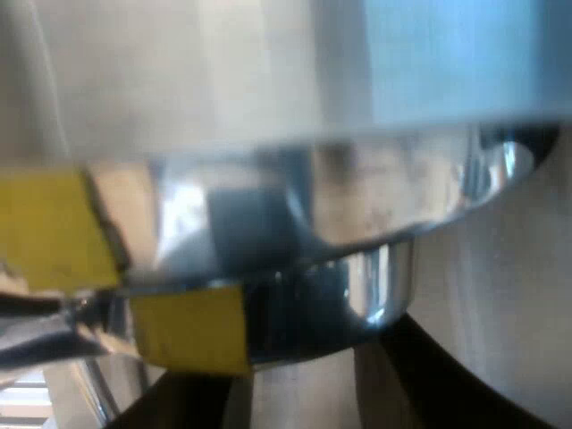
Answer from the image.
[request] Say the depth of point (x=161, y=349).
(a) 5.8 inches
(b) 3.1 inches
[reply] (b)
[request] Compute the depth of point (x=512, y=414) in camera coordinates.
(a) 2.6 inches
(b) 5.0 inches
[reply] (a)
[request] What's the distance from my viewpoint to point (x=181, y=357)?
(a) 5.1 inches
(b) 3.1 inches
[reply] (b)
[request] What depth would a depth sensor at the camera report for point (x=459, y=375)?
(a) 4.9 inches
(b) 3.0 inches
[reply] (b)
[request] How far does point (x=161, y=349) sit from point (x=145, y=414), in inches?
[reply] 0.4 inches.
